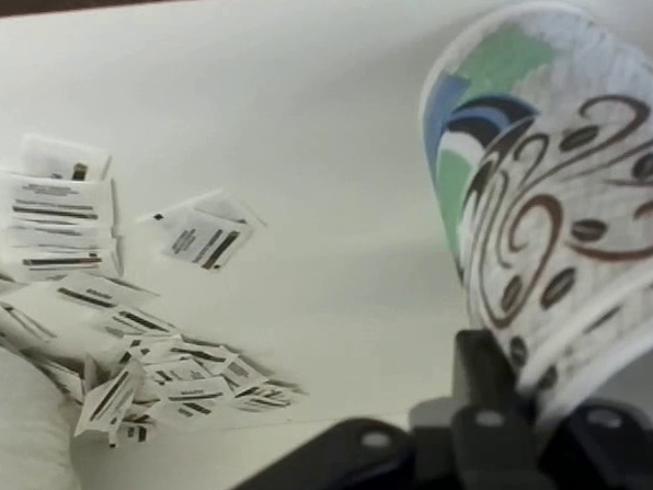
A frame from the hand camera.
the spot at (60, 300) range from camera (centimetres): 32.3
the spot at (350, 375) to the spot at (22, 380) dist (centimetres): 15.5
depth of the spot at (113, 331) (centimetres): 34.9
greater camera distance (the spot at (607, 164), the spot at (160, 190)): spot at (160, 190)
